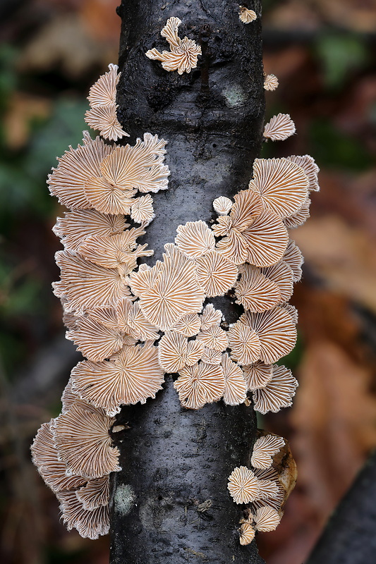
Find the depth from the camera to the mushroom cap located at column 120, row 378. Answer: 11.5 inches.
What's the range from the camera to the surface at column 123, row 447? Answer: 11.6 inches.
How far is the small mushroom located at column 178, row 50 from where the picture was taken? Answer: 11.4 inches.
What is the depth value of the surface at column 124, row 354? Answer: 11.6 inches.
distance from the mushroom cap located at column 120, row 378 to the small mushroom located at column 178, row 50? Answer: 4.2 inches.
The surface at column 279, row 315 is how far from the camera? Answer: 12.1 inches.
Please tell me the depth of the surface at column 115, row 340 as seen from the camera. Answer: 11.6 inches.
